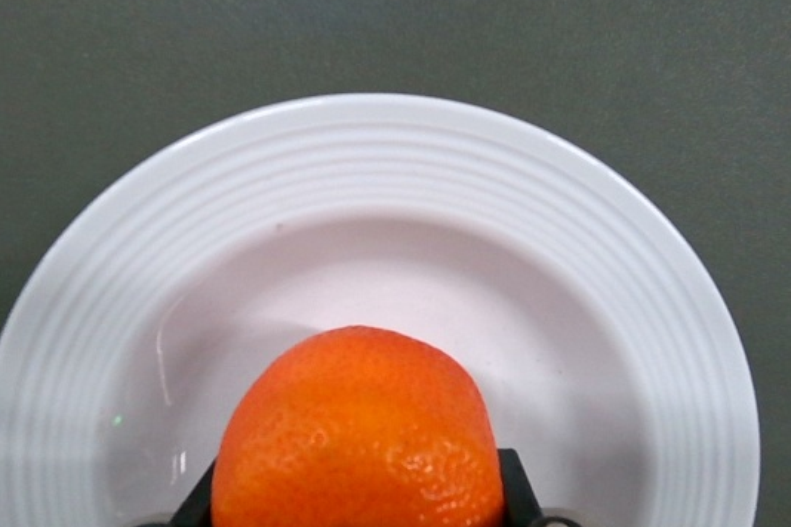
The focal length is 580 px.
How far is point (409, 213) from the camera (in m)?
0.158
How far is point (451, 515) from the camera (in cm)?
11.3
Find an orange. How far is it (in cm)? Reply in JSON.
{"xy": [357, 499], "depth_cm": 10.9}
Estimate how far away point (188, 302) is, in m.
0.161
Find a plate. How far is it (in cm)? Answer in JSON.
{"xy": [439, 221], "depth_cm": 15.9}
